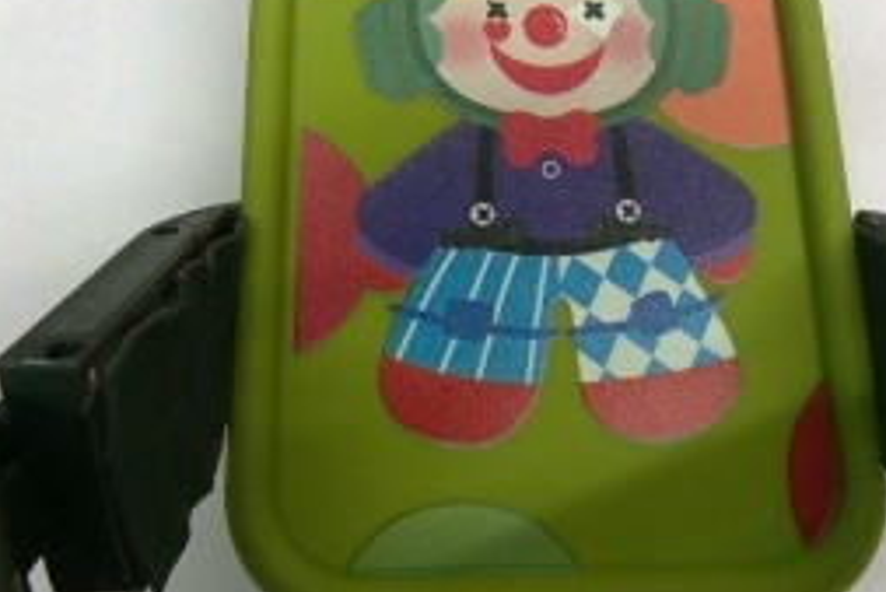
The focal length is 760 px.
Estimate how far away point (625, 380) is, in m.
0.08
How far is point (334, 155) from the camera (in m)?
0.09
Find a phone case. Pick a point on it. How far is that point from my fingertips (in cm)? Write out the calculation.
Where the fingertips would meet: pixel (537, 279), depth ≈ 11.4 cm
Phone case: pixel (551, 422), depth ≈ 8.1 cm
Forward = object depth - fingertip depth = 8.1 - 11.4 = -3.3 cm
Right of the fingertips ≈ -0.1 cm
Down from the fingertips ≈ 1.3 cm
Straight-line distance = √(forward² + right² + down²) = √((-3.3)² + (-0.1)² + 1.3²) = 3.5 cm
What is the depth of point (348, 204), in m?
0.09
